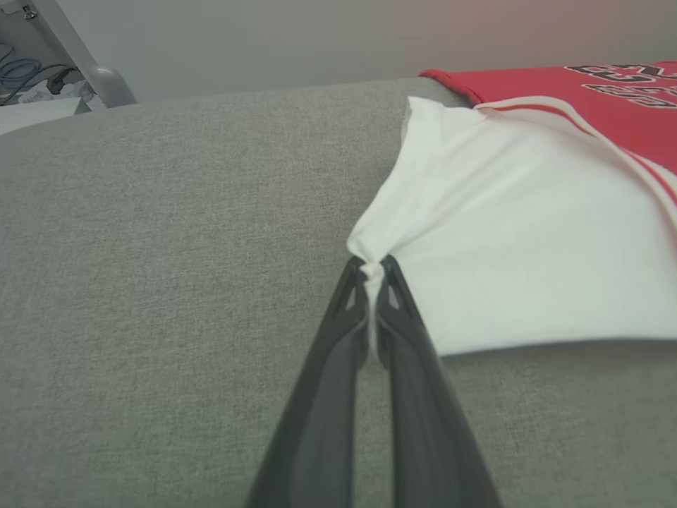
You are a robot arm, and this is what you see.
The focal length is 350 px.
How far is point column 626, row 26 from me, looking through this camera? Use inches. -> roughly 16.1 in
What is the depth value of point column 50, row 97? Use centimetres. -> roughly 76.5 cm
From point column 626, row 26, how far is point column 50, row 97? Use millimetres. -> roughly 1089 mm
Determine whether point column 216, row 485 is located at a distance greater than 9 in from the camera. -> no
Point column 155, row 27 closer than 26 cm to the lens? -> no
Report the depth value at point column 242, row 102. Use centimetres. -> roughly 25.6 cm
